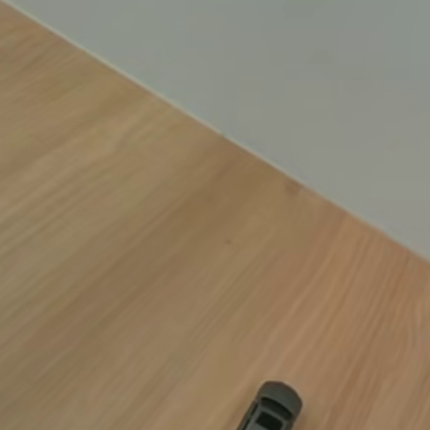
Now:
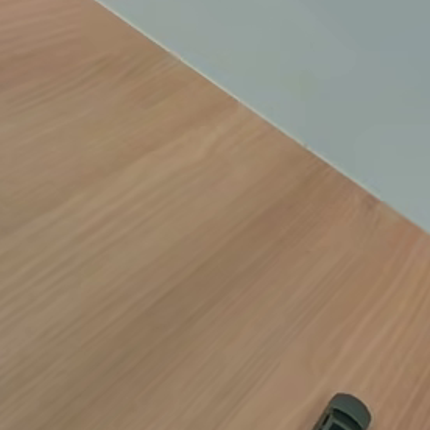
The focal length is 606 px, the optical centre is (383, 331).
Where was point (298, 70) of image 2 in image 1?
[207, 56]
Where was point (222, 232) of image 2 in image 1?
[137, 227]
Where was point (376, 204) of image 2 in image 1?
[299, 189]
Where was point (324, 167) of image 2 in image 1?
[244, 154]
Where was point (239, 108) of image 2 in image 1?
[150, 98]
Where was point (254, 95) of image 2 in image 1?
[165, 84]
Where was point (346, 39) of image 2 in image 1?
[253, 21]
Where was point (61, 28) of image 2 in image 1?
out of view
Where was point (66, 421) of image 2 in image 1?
out of view
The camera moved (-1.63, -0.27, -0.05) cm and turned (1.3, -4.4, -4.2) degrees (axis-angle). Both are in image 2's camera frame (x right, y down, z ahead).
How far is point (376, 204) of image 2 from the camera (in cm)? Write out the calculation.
In image 1: (299, 189)
Lens distortion: small
With the camera's turn undone = (299, 189) rotated by (-1.3, 4.4, 4.2) degrees = (356, 200)
Shift in x = 356 − 376 = -20 px
Pixels from centre = 356 − 383 = -27 px
Depth = (focal length × move right − pixels from centre × move ahead) / shift = (606 × (-1.63) − (-27) × (-0.05)) / (-20) = (-987.78 − 1.35) / (-20) = -989.13 / (-20) = 49.5 cm
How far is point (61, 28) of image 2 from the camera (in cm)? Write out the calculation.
In image 1: out of view, so can't triangulate
Depth by eye ≈ 45.4 cm
